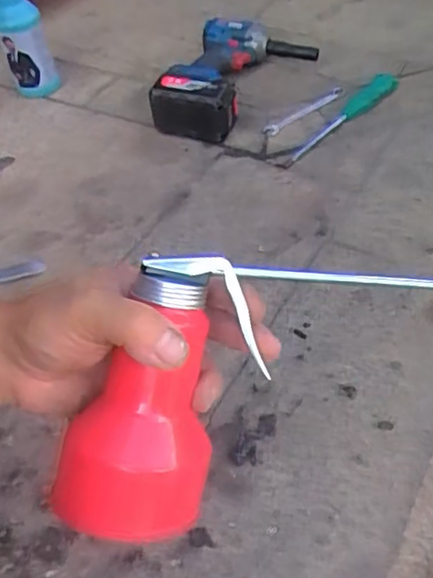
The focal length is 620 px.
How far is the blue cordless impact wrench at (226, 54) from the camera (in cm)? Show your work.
Edge pixels: (153, 123), (318, 49)
True span across the line of sight: about 27.2 cm
Apparent span = sqrt((318 - 153)^2 + (123 - 49)^2) = 181 px
Distance = focal length * true span / apparent span = 620 * 27.2 / 181 = 93.2 cm
